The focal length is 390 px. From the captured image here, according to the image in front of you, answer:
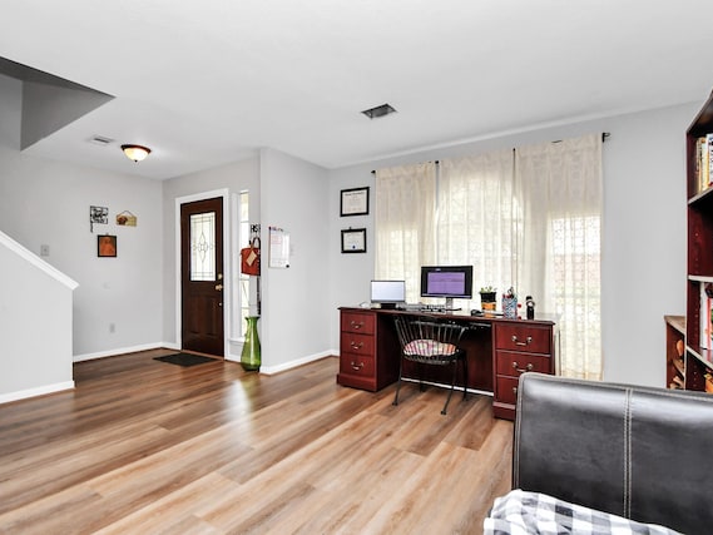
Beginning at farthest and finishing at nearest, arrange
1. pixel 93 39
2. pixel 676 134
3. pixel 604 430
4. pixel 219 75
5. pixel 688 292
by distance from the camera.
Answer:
pixel 676 134 → pixel 219 75 → pixel 93 39 → pixel 688 292 → pixel 604 430

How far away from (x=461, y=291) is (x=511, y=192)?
1081 millimetres

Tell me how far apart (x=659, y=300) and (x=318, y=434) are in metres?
2.90

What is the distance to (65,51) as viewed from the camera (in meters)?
2.33

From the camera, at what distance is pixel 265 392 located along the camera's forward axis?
3.60 m

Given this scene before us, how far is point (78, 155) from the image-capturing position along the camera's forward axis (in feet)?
14.6

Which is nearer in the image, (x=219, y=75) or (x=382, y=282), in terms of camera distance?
(x=219, y=75)

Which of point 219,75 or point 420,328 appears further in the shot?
point 420,328

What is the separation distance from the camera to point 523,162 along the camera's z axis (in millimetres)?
3738

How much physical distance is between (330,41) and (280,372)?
3255mm

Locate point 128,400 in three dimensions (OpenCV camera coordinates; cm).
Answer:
(-200, 116, 334)

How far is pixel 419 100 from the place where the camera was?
3127 millimetres

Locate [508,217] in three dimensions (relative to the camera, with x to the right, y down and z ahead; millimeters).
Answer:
(1441, -478, 3802)

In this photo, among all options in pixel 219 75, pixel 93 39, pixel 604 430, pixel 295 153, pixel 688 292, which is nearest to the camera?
pixel 604 430

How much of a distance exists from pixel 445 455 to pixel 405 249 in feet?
7.74

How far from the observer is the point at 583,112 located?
3394 mm

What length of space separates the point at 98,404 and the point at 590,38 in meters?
4.43

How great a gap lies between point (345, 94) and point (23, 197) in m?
4.03

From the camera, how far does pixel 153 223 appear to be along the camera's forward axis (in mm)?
5558

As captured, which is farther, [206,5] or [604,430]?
[206,5]

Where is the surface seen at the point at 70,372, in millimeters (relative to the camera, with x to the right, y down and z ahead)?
(-2749, 1012, 3648)

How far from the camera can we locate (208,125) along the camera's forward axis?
359 cm

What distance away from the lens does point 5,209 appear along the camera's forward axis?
4226 millimetres
